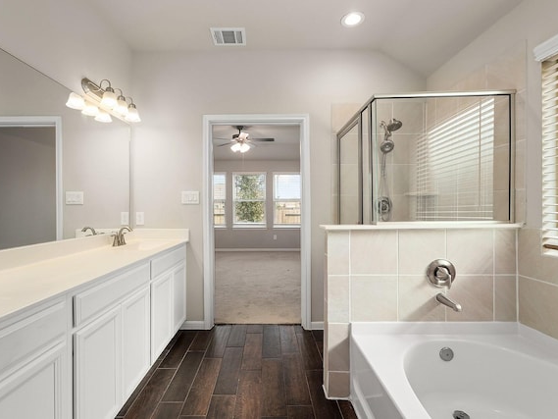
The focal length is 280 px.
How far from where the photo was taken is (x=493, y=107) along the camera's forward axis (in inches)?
69.1

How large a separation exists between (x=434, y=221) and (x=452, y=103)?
0.76 m

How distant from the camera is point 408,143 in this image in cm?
186

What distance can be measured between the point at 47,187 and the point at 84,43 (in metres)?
1.15

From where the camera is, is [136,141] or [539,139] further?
[136,141]

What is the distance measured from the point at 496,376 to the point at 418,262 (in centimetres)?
66

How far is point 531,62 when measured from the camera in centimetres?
164

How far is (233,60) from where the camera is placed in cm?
263

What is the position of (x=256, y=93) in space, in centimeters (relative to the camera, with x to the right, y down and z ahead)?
(-22, -109, 263)

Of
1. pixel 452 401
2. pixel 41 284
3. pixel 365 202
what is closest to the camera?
pixel 41 284

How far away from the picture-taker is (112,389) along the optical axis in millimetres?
1385

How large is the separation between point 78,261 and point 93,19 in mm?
1833

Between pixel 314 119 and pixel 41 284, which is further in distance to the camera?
pixel 314 119

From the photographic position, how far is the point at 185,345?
230cm

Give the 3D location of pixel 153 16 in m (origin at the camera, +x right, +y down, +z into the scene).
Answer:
(-0.98, -1.51, 2.14)

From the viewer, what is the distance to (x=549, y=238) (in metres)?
1.55

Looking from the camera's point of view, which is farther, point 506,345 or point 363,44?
point 363,44

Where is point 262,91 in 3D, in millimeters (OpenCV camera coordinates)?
(-163, -1111, 2635)

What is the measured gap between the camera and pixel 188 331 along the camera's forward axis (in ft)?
8.44

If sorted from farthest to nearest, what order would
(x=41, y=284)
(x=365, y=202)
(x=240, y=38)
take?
(x=240, y=38) → (x=365, y=202) → (x=41, y=284)

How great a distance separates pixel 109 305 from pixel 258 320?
1.71 meters

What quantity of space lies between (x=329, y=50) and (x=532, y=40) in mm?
1490

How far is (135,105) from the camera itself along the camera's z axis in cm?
259
